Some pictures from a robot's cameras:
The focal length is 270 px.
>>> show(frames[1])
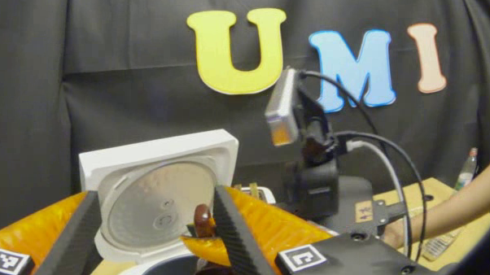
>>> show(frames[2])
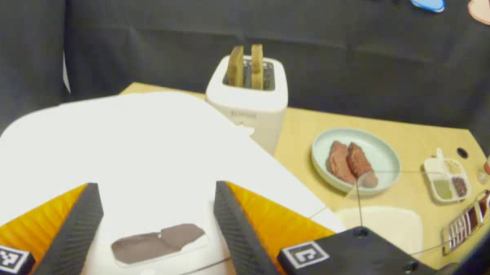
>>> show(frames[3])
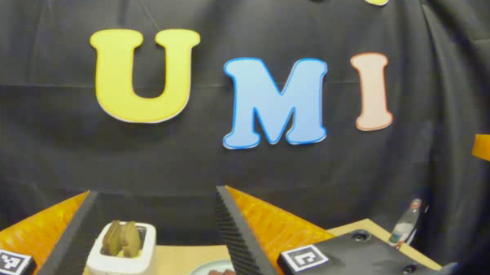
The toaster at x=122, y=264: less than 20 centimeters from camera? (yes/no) no
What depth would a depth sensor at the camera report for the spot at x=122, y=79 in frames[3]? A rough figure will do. It's roughly 73 centimeters from the lens.
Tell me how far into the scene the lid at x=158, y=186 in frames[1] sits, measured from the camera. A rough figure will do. Close to 35 centimeters.
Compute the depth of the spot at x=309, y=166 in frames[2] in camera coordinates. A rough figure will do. It's 58 centimeters away.
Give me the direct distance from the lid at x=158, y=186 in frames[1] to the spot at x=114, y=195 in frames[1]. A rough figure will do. I'd say 7 centimeters.
